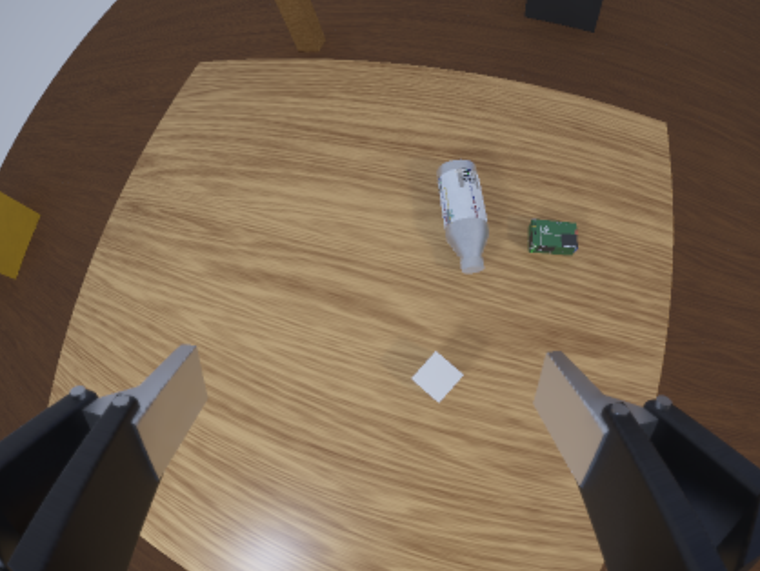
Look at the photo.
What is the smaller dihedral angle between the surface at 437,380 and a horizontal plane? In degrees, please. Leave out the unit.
0
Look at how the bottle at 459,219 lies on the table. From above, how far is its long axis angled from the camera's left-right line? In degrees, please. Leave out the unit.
86
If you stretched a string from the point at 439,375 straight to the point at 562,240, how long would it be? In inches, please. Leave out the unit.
10
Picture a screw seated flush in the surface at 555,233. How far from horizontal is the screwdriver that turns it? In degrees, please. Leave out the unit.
90
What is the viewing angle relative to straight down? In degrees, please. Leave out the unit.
18
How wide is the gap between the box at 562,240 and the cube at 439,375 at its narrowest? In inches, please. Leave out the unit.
7
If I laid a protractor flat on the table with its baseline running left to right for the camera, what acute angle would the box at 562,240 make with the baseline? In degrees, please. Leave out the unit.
8
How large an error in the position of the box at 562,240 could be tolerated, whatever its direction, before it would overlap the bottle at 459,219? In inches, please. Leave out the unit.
2
